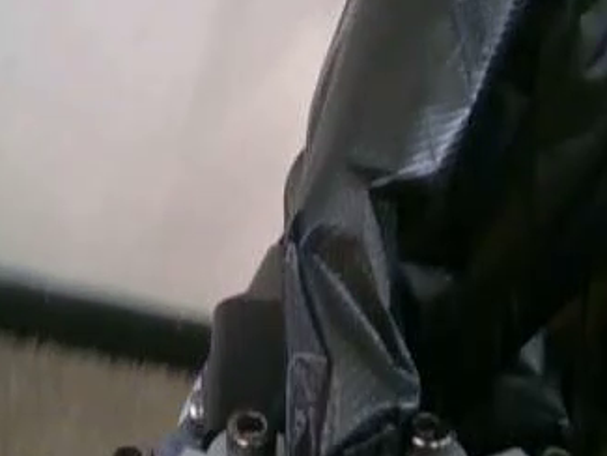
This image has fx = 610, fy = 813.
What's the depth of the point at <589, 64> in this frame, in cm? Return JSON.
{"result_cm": 13.7}

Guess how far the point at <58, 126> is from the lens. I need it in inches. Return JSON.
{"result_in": 14.5}

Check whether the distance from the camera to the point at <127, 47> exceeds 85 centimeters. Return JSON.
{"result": false}

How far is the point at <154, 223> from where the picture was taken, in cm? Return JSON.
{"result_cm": 42.9}

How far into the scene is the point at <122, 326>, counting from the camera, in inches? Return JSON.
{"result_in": 18.6}

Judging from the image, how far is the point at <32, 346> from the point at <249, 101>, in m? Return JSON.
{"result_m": 0.228}

